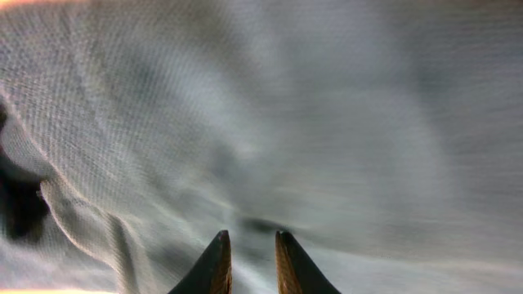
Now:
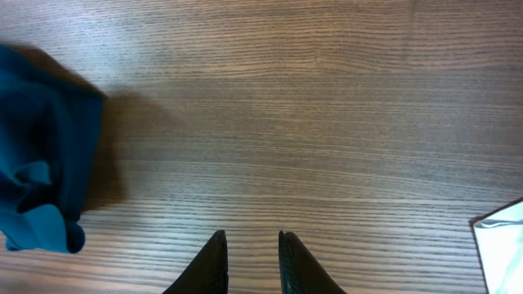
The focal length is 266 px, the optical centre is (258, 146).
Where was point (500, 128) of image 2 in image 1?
out of view
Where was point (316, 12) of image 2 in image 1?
out of view
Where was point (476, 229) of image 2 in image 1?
out of view
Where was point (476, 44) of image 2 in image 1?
out of view
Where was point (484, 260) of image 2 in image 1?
out of view
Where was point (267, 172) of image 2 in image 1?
[463, 171]
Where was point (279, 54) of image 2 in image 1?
out of view
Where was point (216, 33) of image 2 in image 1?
out of view
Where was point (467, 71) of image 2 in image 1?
out of view
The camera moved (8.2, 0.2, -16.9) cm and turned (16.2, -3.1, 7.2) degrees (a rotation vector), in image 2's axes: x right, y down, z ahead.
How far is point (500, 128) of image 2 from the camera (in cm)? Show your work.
In image 1: out of view, so can't triangulate
Depth by eye ≈ 22.7 cm
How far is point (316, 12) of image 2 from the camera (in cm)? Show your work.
In image 1: out of view, so can't triangulate
Depth by eye ≈ 22.3 cm
